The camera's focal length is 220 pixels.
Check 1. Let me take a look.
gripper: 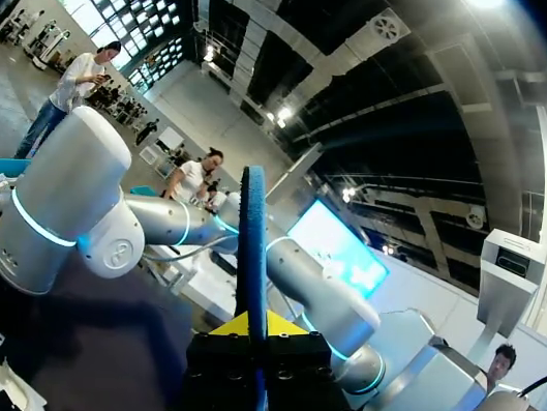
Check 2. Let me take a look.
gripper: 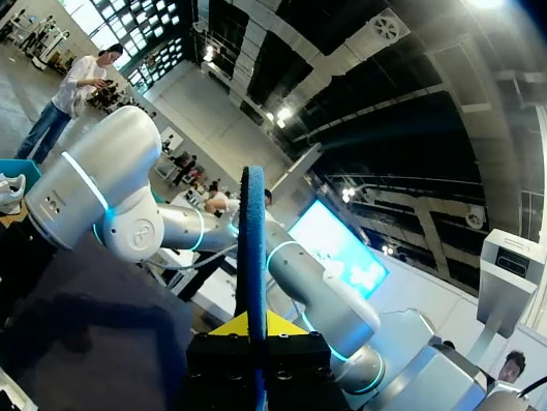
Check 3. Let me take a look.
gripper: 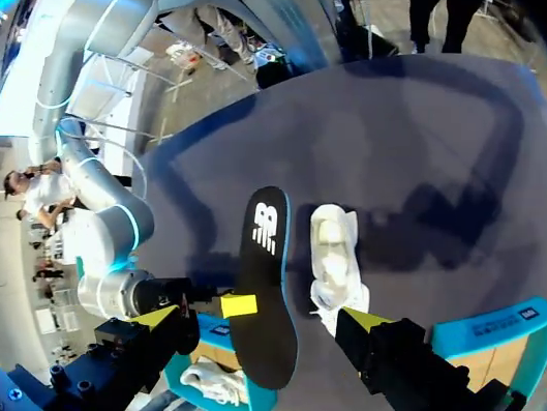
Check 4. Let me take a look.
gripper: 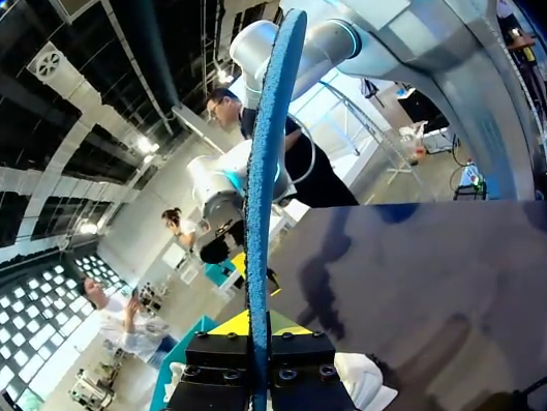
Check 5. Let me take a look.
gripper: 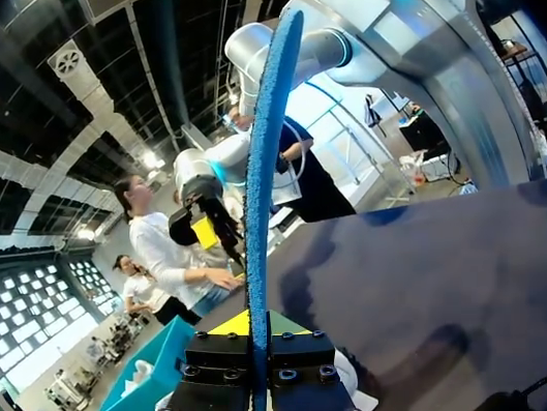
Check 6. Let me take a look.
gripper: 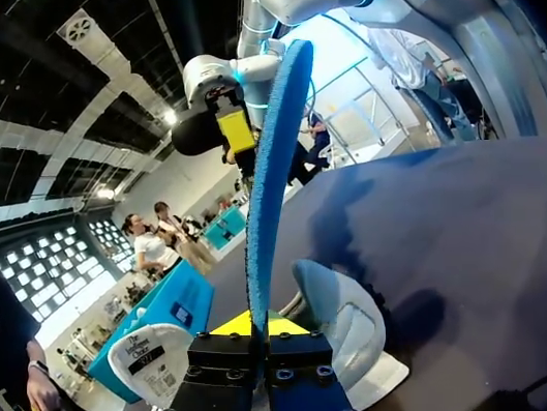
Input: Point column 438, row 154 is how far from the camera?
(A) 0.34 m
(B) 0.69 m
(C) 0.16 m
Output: (A) 0.34 m
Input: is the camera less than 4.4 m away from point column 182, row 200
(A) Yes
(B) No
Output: (B) No
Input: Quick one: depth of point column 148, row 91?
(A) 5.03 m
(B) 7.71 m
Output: (A) 5.03 m
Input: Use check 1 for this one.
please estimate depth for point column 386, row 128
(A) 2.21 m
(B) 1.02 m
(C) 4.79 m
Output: (C) 4.79 m
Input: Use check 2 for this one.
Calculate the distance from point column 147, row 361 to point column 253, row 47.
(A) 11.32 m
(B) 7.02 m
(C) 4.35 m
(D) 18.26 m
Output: (B) 7.02 m
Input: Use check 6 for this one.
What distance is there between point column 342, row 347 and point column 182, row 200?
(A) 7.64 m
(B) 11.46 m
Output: (A) 7.64 m
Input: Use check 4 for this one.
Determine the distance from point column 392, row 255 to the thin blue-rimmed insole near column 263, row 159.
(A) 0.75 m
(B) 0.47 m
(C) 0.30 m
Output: (B) 0.47 m
